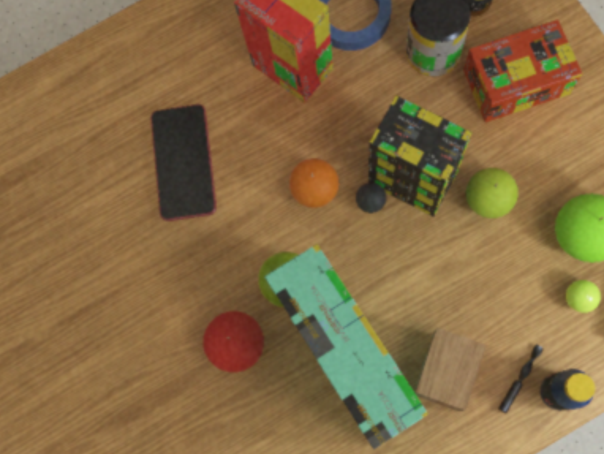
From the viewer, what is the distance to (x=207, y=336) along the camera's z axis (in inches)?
39.62

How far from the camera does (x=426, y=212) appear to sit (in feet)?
3.543

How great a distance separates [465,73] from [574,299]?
330 millimetres

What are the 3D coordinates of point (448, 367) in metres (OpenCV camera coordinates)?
(0.169, 0.163, 0.969)

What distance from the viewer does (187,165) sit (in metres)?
1.113

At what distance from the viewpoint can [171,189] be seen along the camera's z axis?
1107 mm

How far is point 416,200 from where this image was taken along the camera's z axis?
3.445 feet

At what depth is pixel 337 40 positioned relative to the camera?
1123 millimetres

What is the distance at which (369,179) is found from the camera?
3.532 feet

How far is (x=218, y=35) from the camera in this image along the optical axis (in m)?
1.164

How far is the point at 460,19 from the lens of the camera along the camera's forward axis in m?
1.025

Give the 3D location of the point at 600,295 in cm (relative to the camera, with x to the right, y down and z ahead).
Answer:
(36.1, 8.2, 101.6)

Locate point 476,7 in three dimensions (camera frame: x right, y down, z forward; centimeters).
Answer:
(23.2, -29.2, 111.7)

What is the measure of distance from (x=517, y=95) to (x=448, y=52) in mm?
102
